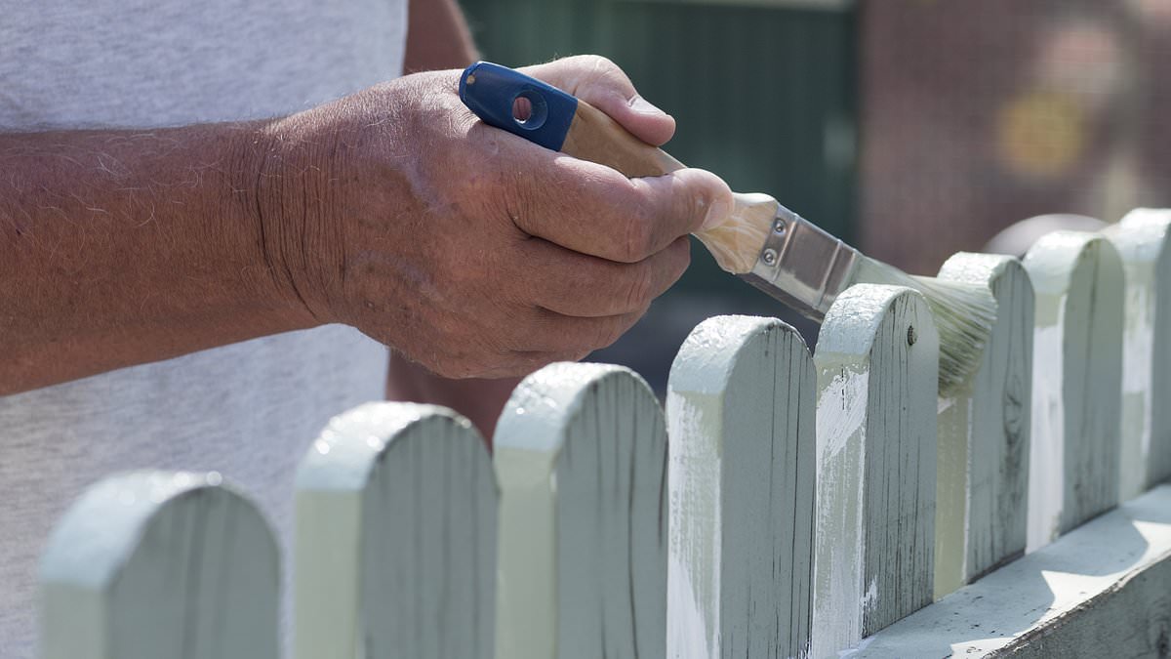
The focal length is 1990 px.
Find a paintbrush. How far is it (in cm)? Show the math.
Pixel: (749, 222)
Opposite edges: (464, 76), (979, 349)
Size in the image = sqrt((979 - 464)^2 + (349 - 76)^2) = 583 px
True size: about 18.3 cm
Distance = focal length * true size / size in the image = 1990 * 18.3 / 583 = 62.5 cm
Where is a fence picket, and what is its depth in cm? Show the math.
Pixel: (872, 465)
Opposite edges: (855, 643), (883, 289)
Size in the image = sqrt((883 - 855)^2 + (643 - 289)^2) = 355 px
True size: about 10.1 cm
Distance = focal length * true size / size in the image = 1990 * 10.1 / 355 = 56.6 cm
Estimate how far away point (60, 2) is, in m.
0.633
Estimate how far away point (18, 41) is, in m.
0.626
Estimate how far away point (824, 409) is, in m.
0.549
